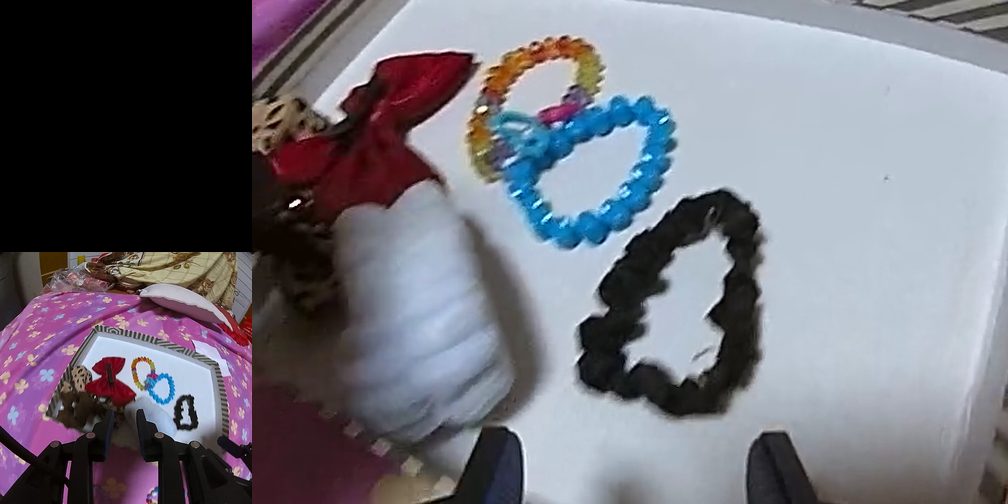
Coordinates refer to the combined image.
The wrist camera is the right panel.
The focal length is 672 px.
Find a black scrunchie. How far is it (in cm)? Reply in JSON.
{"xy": [747, 293], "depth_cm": 19.3}
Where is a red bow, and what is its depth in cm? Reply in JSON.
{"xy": [395, 119], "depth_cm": 27.0}
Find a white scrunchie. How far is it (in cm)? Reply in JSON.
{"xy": [428, 316], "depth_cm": 17.2}
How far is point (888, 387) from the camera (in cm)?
17.8
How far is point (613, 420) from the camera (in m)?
0.191
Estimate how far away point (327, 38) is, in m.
0.308
